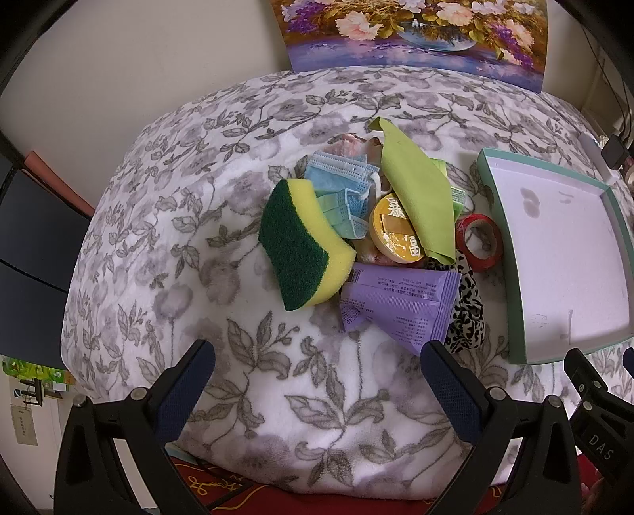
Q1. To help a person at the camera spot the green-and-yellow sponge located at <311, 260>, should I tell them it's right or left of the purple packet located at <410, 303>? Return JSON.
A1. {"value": "left"}

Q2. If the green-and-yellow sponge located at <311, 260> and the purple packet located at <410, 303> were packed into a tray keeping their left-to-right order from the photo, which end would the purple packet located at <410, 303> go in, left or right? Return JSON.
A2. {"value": "right"}

